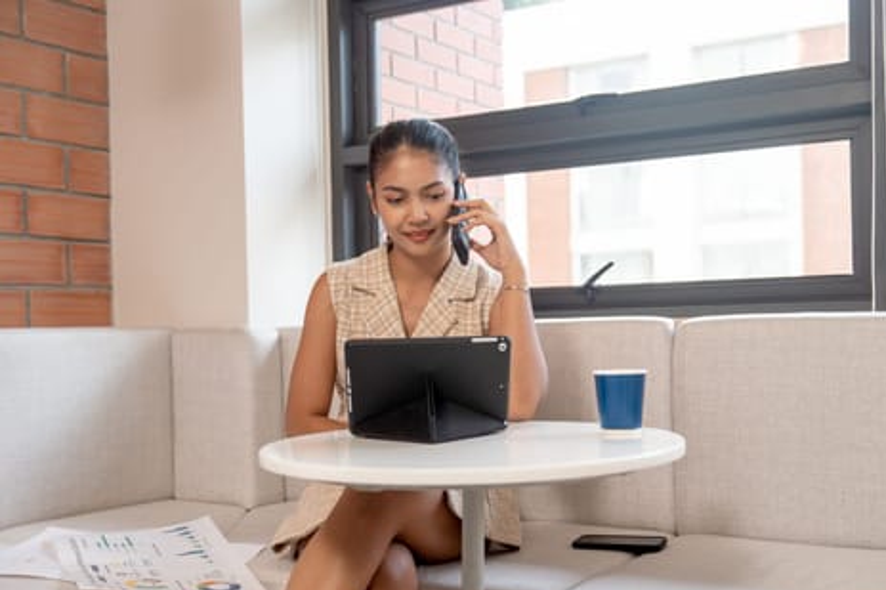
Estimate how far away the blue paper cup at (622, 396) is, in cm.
159.2
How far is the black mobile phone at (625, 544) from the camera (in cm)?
206.1
